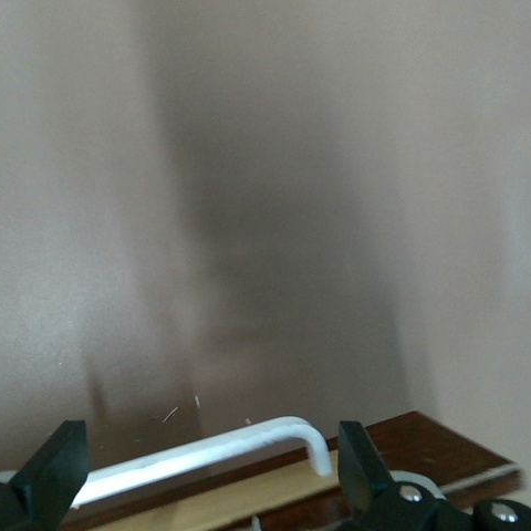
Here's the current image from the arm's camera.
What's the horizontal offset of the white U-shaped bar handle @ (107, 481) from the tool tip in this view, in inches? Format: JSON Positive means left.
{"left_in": 2.1}

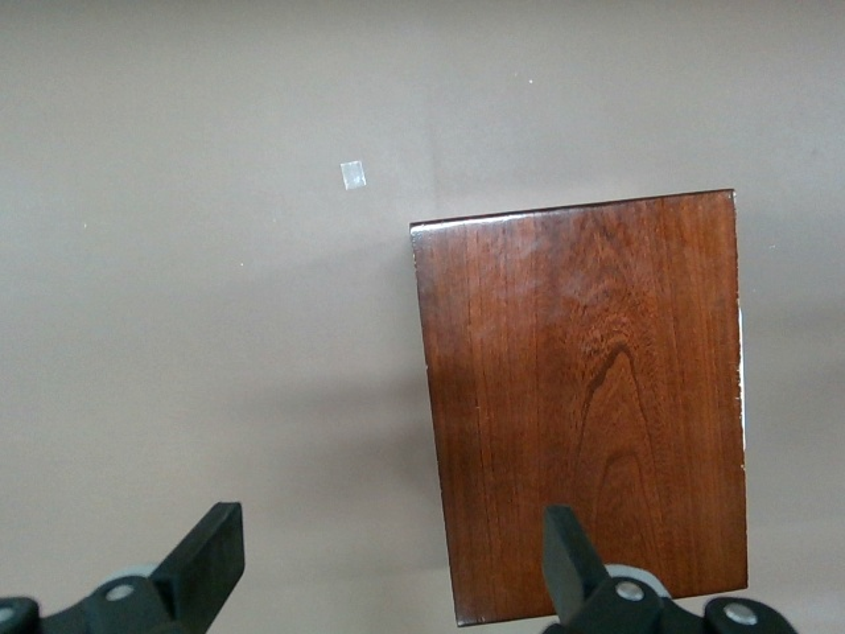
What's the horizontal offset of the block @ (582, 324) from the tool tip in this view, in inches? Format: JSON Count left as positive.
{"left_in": -5.2}

